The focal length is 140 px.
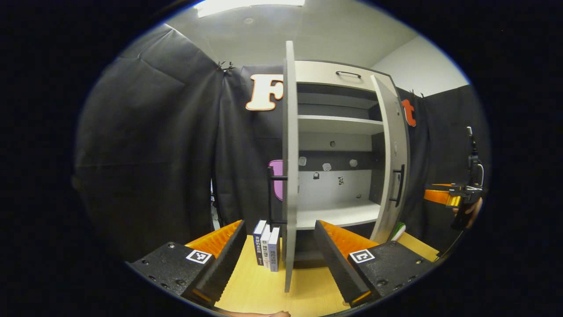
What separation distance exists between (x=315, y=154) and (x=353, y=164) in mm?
231

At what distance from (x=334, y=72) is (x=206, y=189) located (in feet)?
2.85

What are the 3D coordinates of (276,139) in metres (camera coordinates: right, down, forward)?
(-0.021, -0.139, 0.800)

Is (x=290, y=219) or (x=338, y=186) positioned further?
(x=338, y=186)

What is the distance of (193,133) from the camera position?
543mm

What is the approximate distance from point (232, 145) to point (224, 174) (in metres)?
0.20

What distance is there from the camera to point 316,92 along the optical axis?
534 millimetres

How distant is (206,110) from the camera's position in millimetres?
636

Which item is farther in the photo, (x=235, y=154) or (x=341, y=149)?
(x=235, y=154)

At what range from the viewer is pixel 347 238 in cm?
9.5

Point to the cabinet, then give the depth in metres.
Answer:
[338, 132], 0.680 metres

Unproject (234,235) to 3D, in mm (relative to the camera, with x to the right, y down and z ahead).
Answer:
(-43, 78, 108)

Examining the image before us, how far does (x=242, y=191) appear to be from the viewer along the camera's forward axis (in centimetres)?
80.9

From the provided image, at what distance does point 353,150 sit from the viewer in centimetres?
69.8

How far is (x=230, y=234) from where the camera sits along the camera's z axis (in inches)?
4.45

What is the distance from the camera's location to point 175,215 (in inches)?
15.68

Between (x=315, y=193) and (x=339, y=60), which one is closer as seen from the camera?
(x=315, y=193)

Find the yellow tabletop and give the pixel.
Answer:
(259, 290)

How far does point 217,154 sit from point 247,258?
2.275 ft
